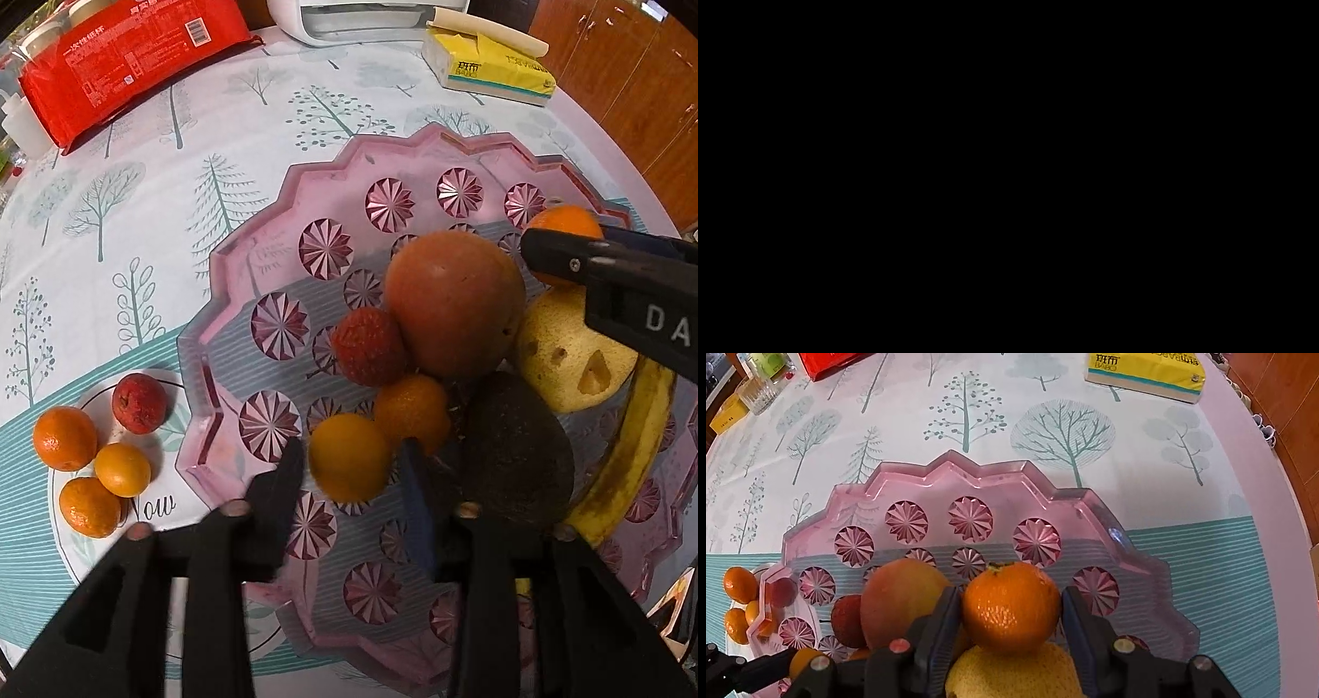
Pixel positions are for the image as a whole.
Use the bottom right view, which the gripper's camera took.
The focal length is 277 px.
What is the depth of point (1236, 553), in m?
0.180
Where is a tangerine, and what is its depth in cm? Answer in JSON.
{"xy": [1012, 605], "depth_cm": 10.3}
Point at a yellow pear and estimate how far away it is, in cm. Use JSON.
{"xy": [1016, 694], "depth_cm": 10.2}
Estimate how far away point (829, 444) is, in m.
0.279
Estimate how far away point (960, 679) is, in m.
0.116
